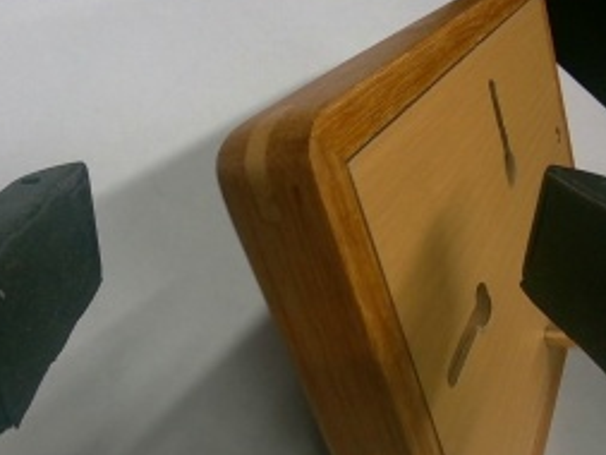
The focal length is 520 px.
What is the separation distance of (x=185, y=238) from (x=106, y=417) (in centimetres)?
5.3

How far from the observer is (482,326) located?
0.118m

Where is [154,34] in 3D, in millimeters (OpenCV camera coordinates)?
(-55, -72, 188)

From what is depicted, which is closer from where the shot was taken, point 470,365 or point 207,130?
point 470,365

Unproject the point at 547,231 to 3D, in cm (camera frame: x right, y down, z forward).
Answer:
(4.2, 0.1, 9.1)

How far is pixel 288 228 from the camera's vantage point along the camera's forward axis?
7.6cm

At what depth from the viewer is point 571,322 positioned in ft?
0.288

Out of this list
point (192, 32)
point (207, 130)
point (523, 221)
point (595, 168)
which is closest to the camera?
point (523, 221)

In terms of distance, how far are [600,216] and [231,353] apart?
9.2 centimetres

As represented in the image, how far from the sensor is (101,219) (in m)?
0.138

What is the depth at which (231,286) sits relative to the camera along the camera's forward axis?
5.84 inches

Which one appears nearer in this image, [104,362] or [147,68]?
[104,362]

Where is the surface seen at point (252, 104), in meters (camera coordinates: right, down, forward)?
(-0.019, -0.047, 0.196)

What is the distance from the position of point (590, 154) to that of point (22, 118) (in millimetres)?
334

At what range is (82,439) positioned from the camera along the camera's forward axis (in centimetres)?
10.9

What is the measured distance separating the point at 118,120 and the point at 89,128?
10 mm

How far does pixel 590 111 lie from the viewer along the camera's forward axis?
1.282 feet

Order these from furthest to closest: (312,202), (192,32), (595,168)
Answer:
1. (595,168)
2. (192,32)
3. (312,202)

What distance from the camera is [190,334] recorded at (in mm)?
134

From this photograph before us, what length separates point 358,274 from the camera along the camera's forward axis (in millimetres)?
72

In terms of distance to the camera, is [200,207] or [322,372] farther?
[200,207]

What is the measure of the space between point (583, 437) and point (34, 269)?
0.638 feet

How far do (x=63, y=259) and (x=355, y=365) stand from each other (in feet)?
0.160
